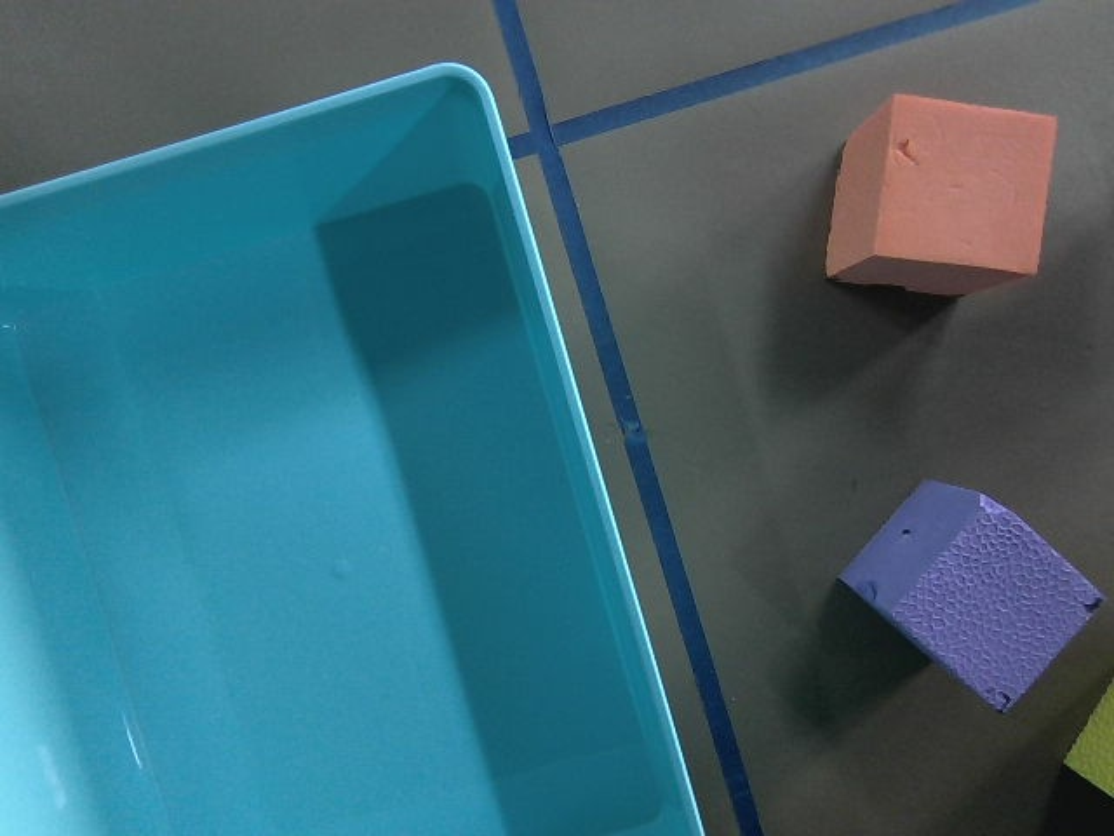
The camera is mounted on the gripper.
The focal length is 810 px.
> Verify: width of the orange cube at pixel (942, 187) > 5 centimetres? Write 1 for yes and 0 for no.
1
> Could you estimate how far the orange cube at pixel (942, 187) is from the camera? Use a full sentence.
The camera sees the orange cube at pixel (942, 187) at a depth of 305 millimetres.
